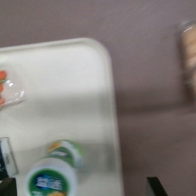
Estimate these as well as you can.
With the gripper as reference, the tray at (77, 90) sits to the left.
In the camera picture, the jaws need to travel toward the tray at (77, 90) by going up.
